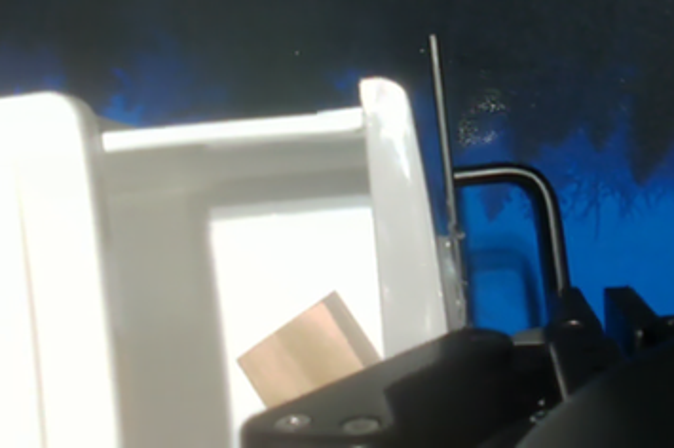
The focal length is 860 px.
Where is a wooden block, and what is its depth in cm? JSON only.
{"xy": [318, 350], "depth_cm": 24.6}
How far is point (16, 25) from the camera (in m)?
0.40
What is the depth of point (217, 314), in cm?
27.1
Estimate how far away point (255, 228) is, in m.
0.28
